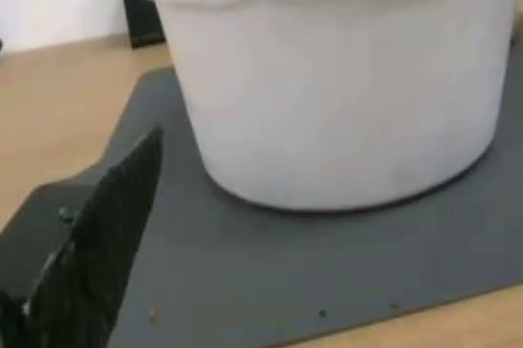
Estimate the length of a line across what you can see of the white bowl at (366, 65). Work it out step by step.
Physical size: about 17.5 cm
Opposite edges: (184, 95), (508, 43)
Size in pixels = sqrt((508 - 184)^2 + (95 - 43)^2) = 328 px
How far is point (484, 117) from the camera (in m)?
0.28
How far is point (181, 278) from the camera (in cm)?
24.3
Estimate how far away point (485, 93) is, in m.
0.27
